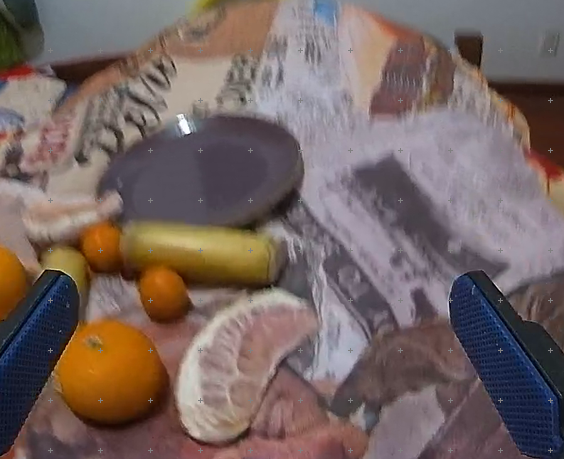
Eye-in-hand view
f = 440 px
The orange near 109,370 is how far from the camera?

I'd say 21.0 centimetres.

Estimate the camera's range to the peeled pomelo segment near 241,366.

24.1 centimetres.

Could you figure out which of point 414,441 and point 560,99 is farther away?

Point 560,99 is the more distant one.

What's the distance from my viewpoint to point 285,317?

Estimated at 27.2 centimetres.

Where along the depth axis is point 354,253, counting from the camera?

The camera is 32.1 centimetres from point 354,253.

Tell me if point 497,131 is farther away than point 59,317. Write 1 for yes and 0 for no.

1

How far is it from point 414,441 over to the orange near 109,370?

Best guess: 16.5 centimetres.

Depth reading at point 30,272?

Close to 31.9 centimetres.

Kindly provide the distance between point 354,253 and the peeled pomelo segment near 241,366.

approx 12.5 centimetres

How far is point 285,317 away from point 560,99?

approx 188.3 centimetres

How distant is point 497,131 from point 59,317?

Estimated: 48.6 centimetres.

